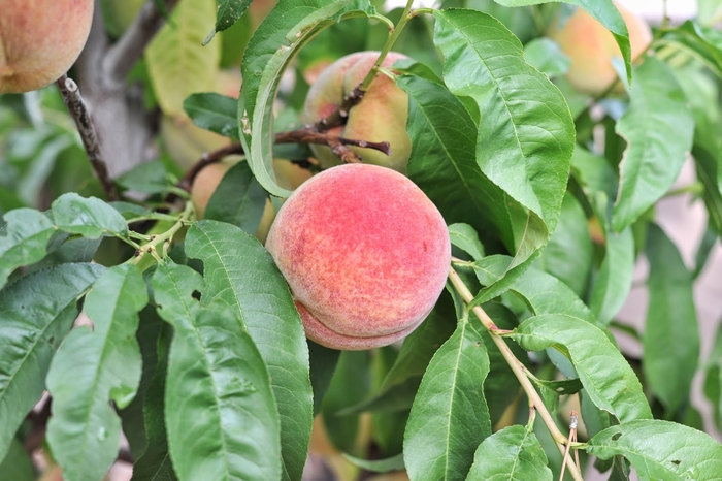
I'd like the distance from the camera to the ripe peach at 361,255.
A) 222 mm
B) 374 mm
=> B
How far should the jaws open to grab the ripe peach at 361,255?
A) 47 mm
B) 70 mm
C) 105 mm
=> B
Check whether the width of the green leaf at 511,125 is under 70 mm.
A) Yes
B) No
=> A
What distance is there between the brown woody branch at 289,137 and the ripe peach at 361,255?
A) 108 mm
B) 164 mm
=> A
